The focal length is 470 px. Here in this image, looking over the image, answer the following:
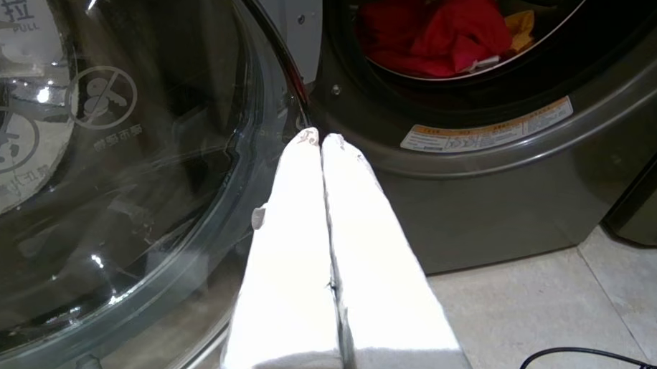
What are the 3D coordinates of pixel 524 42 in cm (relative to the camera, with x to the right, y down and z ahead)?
(27.6, -20.2, 69.3)

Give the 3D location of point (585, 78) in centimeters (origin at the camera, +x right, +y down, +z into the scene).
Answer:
(32.9, -13.8, 63.8)

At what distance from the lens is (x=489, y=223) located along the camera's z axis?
0.768m

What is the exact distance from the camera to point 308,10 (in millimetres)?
378

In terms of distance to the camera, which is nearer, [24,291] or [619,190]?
[24,291]

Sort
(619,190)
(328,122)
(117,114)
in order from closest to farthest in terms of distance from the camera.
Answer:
(117,114)
(328,122)
(619,190)

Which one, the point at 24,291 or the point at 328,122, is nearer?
the point at 24,291

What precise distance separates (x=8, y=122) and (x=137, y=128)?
9.1cm

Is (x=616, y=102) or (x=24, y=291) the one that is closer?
(x=24, y=291)

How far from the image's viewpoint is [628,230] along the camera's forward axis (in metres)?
0.903

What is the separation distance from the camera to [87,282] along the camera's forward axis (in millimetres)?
407

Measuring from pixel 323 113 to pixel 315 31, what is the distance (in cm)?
16.4

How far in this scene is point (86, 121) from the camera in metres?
0.335

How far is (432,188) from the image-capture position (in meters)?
0.670

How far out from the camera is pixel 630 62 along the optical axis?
624 millimetres

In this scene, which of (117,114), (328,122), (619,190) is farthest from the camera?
(619,190)

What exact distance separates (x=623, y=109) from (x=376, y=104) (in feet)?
1.104

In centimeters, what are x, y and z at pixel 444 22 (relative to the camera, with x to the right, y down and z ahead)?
(16.2, -23.1, 68.1)

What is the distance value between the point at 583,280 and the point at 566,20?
1.544ft

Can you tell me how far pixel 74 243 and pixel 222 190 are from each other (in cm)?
13.9

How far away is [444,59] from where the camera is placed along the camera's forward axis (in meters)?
0.693

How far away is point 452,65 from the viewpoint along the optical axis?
0.688 m

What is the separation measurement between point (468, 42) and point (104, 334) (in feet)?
1.937
